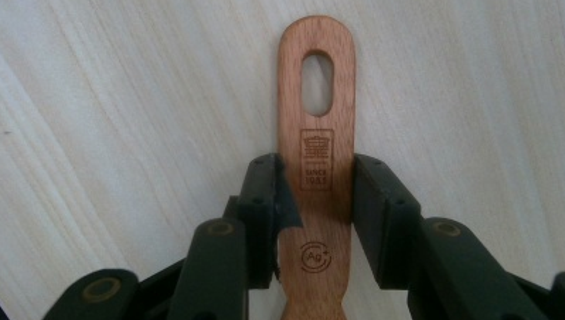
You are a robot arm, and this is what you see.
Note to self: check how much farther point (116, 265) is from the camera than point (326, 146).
about 1.2 in
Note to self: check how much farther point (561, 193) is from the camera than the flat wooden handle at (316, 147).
about 1.1 in
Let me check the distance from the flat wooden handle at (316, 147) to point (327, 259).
about 1.3 in
